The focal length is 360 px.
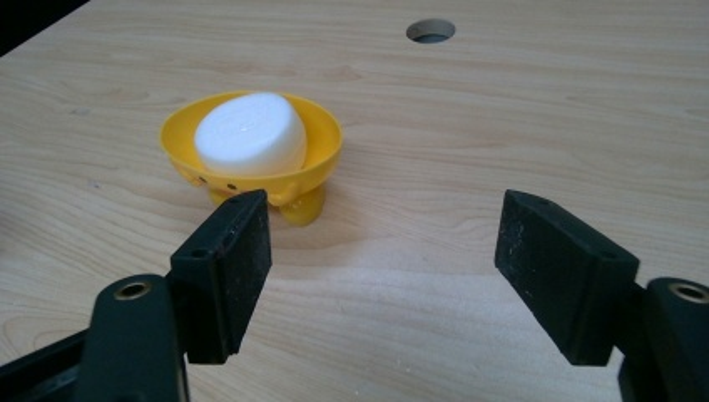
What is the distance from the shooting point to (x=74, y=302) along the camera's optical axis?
0.759 ft

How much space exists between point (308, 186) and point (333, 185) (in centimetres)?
5.2

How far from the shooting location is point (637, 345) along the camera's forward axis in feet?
0.215

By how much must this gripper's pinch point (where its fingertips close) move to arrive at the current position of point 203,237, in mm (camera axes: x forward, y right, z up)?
(-36, -41, 1)

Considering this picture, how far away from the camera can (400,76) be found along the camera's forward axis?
0.332 metres

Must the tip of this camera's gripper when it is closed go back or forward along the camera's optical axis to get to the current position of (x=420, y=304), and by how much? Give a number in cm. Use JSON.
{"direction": "forward", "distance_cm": 8.7}

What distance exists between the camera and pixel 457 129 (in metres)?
0.279

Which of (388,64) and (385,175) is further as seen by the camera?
(388,64)

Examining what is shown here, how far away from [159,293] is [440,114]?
0.266 m

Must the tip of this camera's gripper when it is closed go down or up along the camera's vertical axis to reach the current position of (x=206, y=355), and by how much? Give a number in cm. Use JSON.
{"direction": "down", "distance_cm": 2.3}

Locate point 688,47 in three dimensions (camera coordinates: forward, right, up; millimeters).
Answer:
(303, 281, 129)

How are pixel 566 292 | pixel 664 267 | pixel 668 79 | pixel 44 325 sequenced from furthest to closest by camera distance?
pixel 668 79 → pixel 44 325 → pixel 664 267 → pixel 566 292

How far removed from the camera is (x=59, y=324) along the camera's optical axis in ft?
0.732

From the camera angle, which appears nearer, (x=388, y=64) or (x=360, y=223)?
(x=360, y=223)

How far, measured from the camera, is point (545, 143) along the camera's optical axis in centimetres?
25.9

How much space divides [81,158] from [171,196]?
121 mm

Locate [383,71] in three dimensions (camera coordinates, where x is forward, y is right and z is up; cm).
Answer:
(34.1, 2.9, 12.3)

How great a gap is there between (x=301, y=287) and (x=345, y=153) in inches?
4.41

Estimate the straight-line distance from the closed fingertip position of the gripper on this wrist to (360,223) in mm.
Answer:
126

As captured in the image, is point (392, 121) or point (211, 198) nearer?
point (211, 198)

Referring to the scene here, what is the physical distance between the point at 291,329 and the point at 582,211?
0.614ft

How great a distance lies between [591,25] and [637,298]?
37.4 cm

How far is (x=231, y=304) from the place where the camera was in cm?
7.5

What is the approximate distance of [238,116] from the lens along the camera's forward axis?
0.728 feet

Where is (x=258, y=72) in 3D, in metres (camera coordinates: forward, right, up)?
(0.371, -0.097, 0.132)

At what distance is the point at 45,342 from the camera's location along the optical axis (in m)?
0.217

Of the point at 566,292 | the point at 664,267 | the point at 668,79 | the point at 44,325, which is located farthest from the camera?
the point at 668,79
